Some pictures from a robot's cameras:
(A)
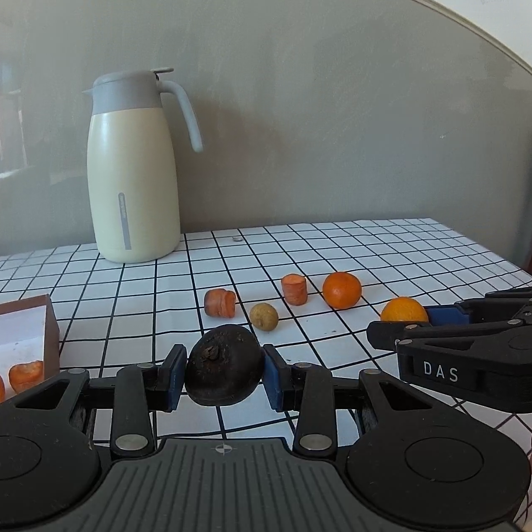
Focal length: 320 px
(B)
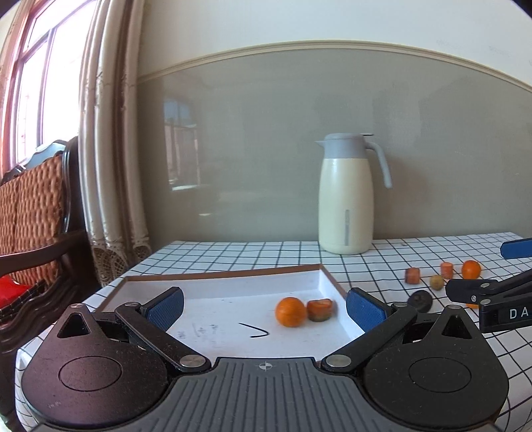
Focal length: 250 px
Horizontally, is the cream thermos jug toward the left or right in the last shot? right
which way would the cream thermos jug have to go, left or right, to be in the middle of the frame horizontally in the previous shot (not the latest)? right
